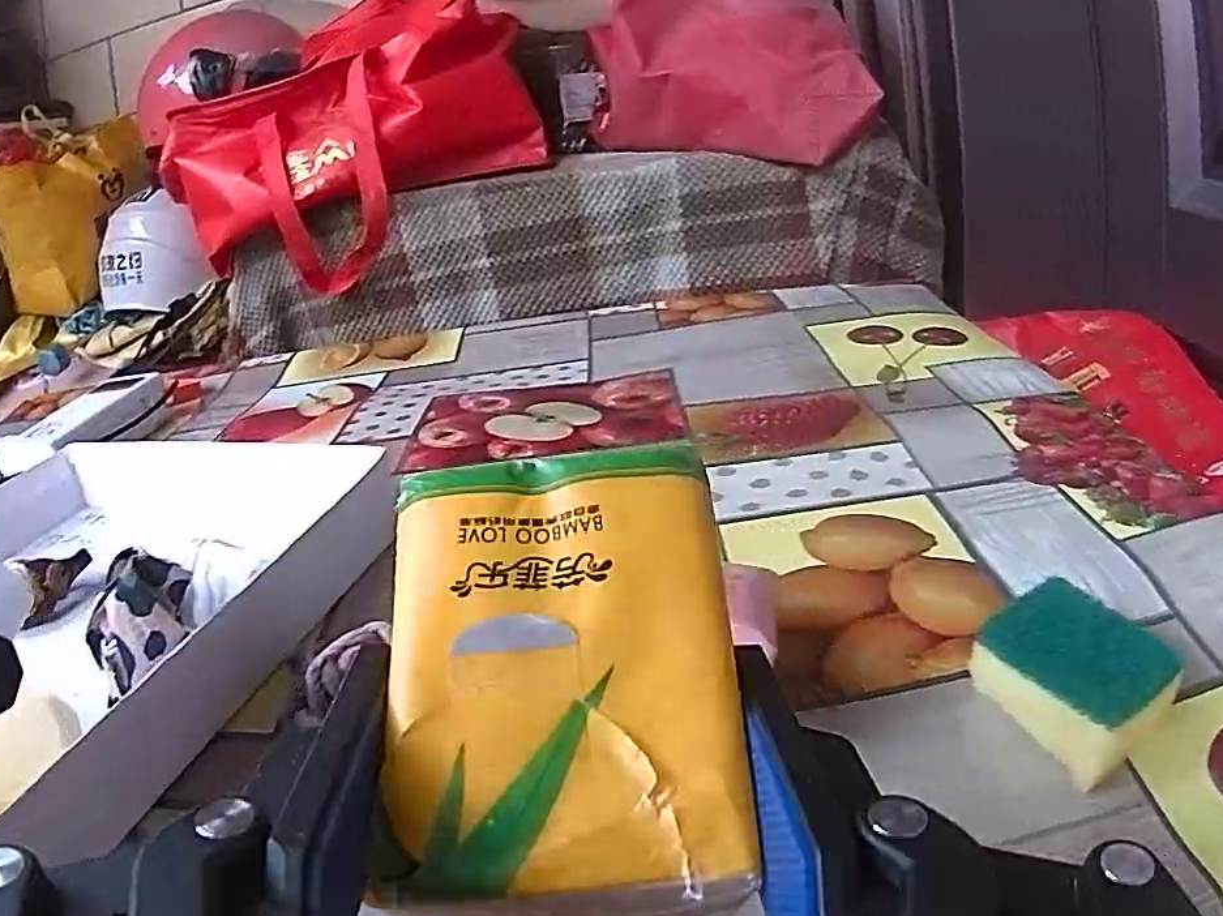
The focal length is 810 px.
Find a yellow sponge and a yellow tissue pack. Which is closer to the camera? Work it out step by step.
Yellow sponge: at (1073, 670), depth ≈ 18.4 cm
Yellow tissue pack: at (565, 770), depth ≈ 9.5 cm
Comparison: 9.5 < 18.4
Closer to the camera: yellow tissue pack
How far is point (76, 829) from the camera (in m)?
0.182
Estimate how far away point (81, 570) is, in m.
0.344
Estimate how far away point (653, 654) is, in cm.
10.3
